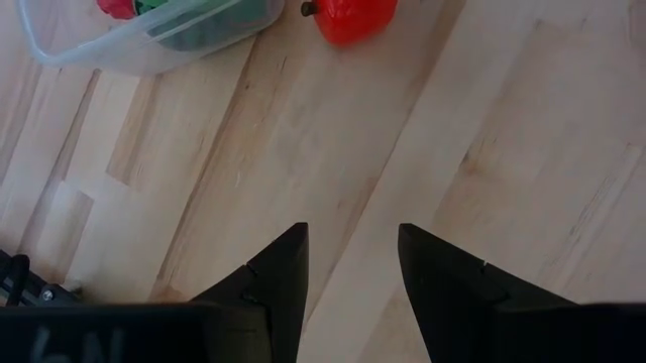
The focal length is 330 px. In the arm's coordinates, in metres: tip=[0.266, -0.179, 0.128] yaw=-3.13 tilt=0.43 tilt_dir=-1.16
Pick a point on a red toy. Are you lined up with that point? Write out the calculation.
Red toy: at (350, 19)
Spot straight below the gripper: (372, 217)
Error right in the picture: about -0.011 m
Error up in the picture: about 0.130 m
Picture right, in the arm's axes = (cos(yaw), sin(yaw)) = (cos(-3.13), sin(-3.13)) = (-1.000, -0.012)
Picture up, in the arm's axes = (-sin(yaw), cos(yaw)) = (0.012, -1.000)
Move = error right * picture right + error up * picture up = -0.011 * (-1.000, -0.012) + 0.130 * (0.012, -1.000) = (0.013, -0.130) m
Goal = tip + move = (0.266, -0.179) + (0.013, -0.130) = (0.279, -0.309) m
Distance to move = sqrt(0.013^2 + (-0.130)^2) = 0.131 m
Lined up (within 0.02 m)? 0.131 >= 0.02, so no
